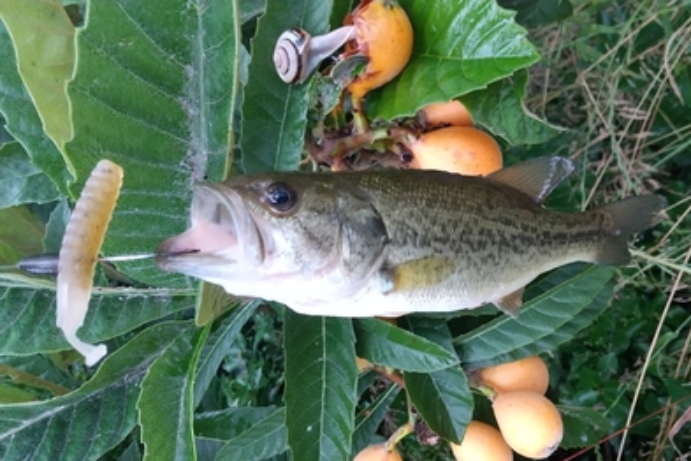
[INFO] which farther the orange fruit at x=458, y=152 vs the yellow worm lure at x=85, y=254: The orange fruit
[INFO] object length the orange fruit at x=458, y=152: 42 millimeters
[INFO] the green leaf at x=535, y=317 distance to camera: 646 millimeters
